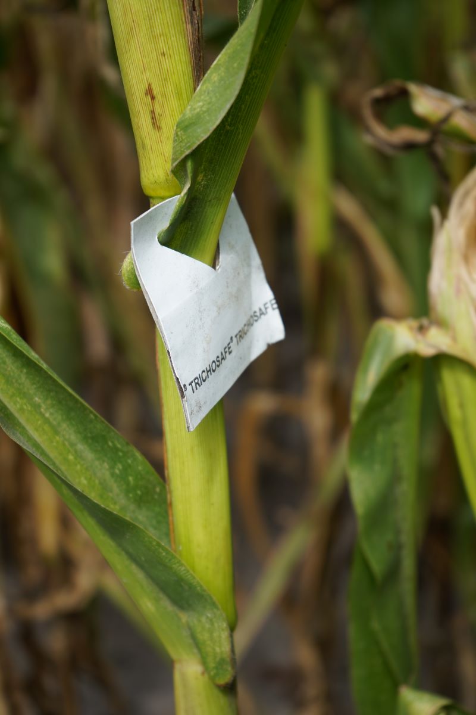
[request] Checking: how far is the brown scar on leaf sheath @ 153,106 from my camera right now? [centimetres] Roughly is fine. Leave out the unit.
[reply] 35
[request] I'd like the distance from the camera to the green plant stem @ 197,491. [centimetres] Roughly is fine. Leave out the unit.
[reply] 38
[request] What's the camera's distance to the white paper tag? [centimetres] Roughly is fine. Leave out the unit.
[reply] 36
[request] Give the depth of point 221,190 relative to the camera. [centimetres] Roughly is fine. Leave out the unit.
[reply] 36
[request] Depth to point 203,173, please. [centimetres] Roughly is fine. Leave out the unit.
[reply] 35
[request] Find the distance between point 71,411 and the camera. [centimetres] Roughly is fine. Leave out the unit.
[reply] 38
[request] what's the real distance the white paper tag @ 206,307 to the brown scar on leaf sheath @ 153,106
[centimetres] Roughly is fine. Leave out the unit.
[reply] 7
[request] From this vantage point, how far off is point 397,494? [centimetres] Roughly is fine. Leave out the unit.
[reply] 46
